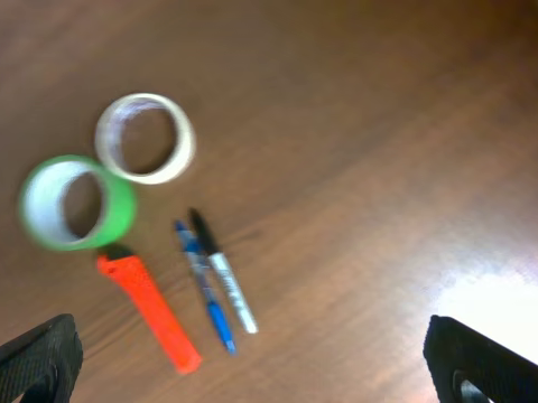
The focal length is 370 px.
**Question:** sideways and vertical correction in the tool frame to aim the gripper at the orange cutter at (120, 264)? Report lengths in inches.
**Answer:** Left by 5.4 inches, then down by 5.5 inches.

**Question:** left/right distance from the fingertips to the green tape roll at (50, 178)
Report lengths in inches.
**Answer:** Left by 7.9 inches.

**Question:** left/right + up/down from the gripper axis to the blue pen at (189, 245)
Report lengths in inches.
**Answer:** Left by 2.7 inches, then down by 5.0 inches.

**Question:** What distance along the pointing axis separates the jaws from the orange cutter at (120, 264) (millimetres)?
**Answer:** About 233 millimetres.

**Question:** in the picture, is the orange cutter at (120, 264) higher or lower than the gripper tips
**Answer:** Higher.

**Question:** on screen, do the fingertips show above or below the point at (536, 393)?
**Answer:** Above.

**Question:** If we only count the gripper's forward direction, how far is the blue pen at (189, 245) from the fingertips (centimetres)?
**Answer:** About 25.0 centimetres.

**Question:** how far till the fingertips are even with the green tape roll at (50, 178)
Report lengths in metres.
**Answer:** About 0.257 metres.

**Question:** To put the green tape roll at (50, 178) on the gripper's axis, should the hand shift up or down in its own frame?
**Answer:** Down.

